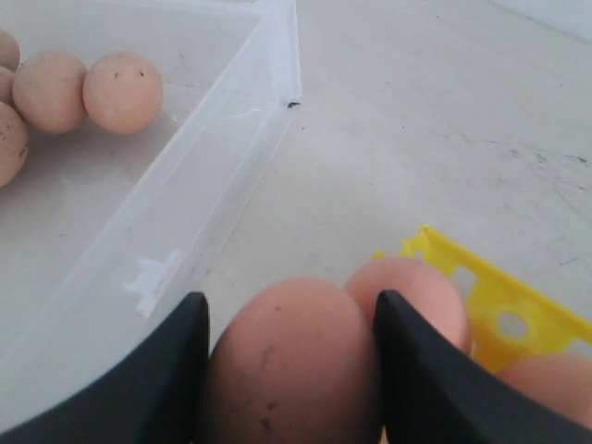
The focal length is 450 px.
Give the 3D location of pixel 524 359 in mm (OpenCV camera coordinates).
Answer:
(66, 45, 132)

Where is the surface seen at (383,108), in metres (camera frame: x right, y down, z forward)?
(0.059, -0.062, 0.303)

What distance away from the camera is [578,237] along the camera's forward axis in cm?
23.0

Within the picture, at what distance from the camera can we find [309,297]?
103mm

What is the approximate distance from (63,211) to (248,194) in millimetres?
101

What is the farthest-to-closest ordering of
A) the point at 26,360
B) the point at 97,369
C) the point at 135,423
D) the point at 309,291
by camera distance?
the point at 97,369, the point at 26,360, the point at 309,291, the point at 135,423

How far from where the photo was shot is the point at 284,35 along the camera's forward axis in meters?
0.273

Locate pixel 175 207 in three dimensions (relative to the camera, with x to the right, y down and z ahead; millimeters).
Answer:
(-52, 2, 197)

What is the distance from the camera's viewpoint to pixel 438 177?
261mm

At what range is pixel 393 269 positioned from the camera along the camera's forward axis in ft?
0.471

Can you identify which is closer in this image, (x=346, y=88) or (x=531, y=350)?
(x=531, y=350)

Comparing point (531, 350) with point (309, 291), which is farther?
point (531, 350)

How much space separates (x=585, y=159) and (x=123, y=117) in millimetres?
262

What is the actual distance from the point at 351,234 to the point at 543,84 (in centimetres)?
18.5

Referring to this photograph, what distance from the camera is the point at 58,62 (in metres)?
0.265

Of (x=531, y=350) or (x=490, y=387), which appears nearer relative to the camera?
(x=490, y=387)

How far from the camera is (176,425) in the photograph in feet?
0.283

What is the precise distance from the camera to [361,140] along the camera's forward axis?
284 mm

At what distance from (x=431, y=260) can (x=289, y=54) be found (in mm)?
162

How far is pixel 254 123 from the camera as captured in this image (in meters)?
0.272

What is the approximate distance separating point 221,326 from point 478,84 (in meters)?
0.236

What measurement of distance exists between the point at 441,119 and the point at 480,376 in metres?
0.237

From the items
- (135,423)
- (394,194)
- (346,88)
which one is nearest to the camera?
(135,423)
